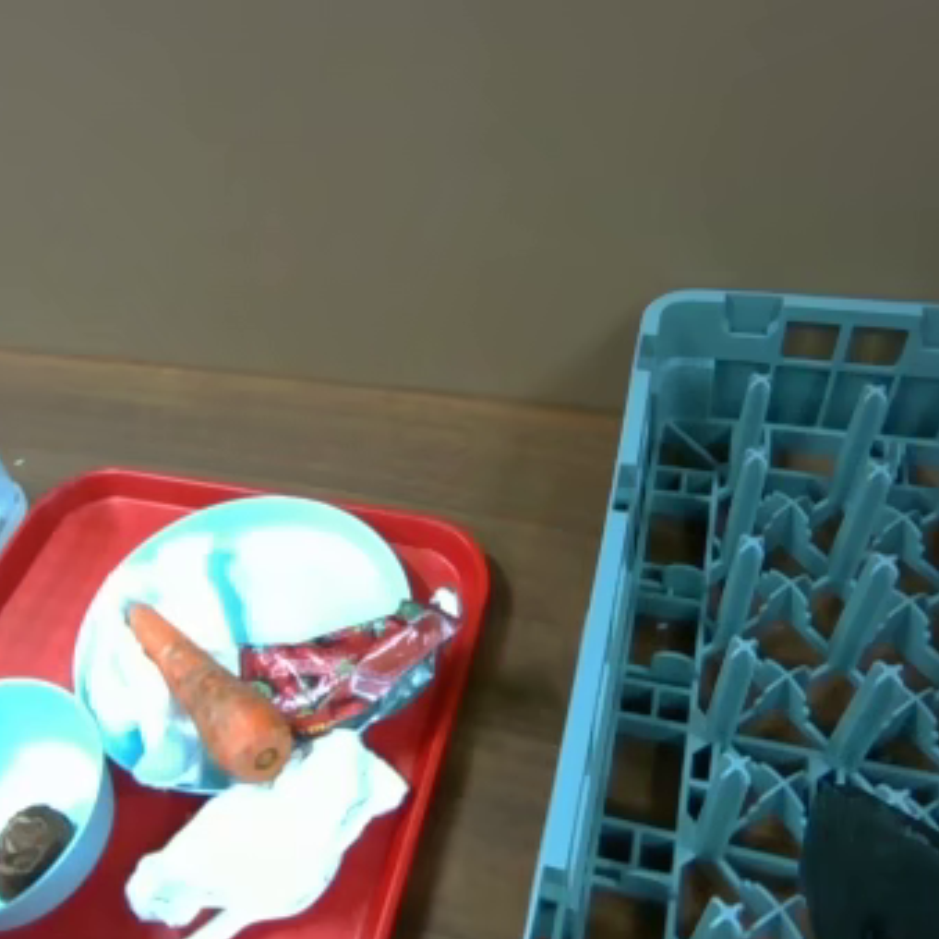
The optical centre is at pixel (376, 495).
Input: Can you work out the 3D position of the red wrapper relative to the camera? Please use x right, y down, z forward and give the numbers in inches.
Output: [-0.7, 3.5, 17.2]
